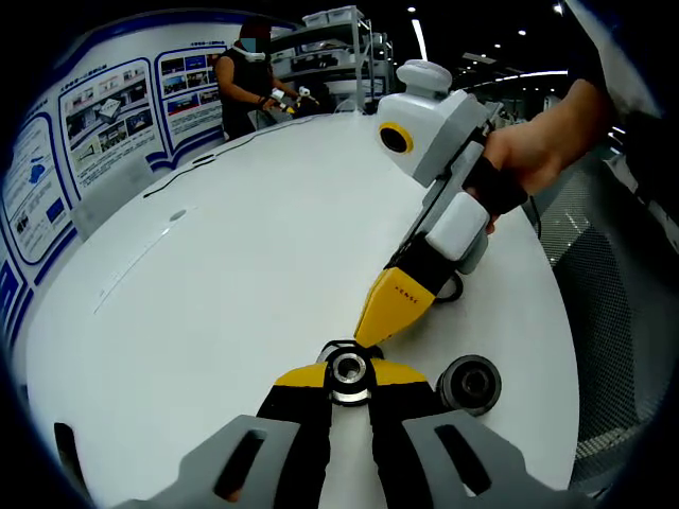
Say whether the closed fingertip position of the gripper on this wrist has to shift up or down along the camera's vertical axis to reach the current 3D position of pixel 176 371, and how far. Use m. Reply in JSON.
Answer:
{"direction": "down", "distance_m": 0.034}

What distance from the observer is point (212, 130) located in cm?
178.6

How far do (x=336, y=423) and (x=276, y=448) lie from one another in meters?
0.08

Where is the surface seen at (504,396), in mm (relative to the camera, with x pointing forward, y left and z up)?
(105, -111, -94)

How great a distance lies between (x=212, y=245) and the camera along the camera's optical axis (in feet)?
0.84

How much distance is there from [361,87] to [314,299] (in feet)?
7.57

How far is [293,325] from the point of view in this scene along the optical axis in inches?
6.60

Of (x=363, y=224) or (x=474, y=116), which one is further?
(x=363, y=224)

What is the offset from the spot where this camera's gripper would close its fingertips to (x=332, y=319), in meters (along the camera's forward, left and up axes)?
(0.054, 0.013, 0.013)

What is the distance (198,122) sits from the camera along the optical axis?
1.58 m

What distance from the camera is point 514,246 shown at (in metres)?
0.22

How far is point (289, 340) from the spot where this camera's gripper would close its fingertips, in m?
0.06

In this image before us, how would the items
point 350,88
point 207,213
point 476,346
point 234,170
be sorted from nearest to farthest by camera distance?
point 476,346 → point 207,213 → point 234,170 → point 350,88

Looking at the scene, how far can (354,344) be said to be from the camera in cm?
14.1

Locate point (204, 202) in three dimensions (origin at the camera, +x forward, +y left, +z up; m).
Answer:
(0.371, 0.278, 0.116)

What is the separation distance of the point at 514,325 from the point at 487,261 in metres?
0.08

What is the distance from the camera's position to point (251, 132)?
1190 millimetres

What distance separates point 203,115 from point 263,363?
252.9 centimetres

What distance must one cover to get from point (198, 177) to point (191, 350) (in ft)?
1.87

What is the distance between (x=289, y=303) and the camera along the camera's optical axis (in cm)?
18.3

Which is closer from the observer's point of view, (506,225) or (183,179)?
(506,225)

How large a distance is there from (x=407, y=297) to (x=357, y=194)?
9.55 inches

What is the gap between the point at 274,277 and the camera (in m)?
0.21

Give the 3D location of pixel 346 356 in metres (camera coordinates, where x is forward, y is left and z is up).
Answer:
(0.127, -0.001, -0.058)

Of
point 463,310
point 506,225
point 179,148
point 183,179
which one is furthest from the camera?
point 179,148

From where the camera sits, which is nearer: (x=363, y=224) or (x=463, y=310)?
(x=463, y=310)

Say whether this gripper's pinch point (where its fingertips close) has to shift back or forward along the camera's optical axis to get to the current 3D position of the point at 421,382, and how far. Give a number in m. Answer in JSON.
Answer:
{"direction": "back", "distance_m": 0.035}
